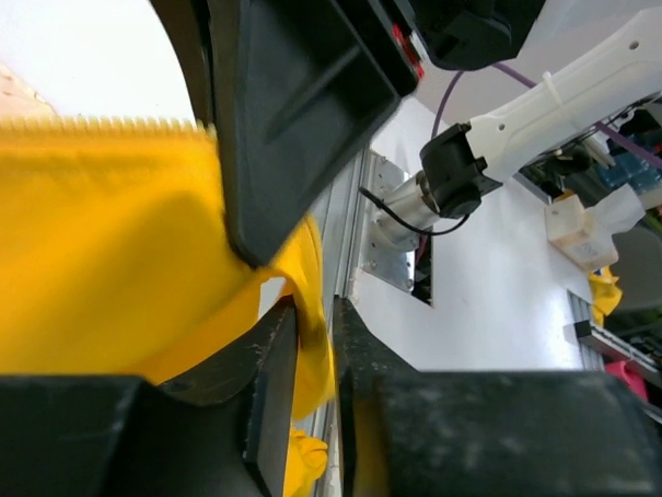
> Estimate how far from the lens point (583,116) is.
Approximately 387 mm
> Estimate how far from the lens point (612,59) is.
Approximately 358 mm
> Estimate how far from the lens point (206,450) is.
Approximately 52 mm
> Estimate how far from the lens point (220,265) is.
Approximately 121 mm
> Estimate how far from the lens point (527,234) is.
Approximately 835 mm
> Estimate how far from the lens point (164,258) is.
Approximately 123 mm
